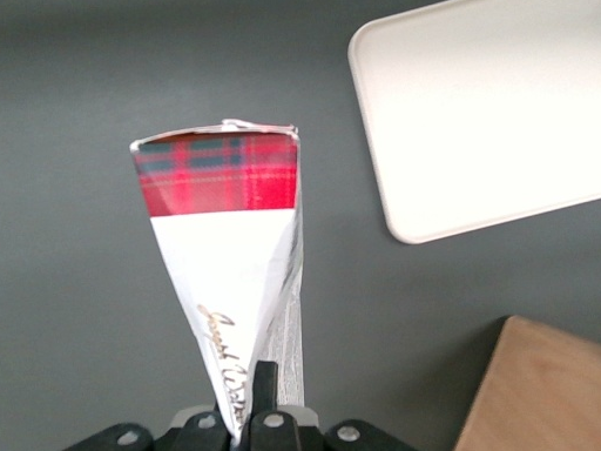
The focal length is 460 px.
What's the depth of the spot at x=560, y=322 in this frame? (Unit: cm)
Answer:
That's 57.9 cm.
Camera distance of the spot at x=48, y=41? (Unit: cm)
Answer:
Approximately 53.9 cm.
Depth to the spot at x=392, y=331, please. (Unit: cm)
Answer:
Its depth is about 57.9 cm.
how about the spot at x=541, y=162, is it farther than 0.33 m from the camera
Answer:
yes
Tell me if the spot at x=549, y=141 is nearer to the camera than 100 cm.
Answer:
yes
